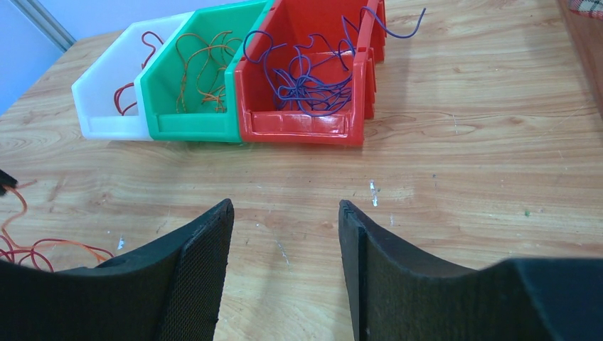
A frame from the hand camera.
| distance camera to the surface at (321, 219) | 26 cm |
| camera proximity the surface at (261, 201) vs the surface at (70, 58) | the surface at (261, 201) |
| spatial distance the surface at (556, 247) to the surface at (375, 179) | 13 cm |
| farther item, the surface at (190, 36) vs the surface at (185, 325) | the surface at (190, 36) |
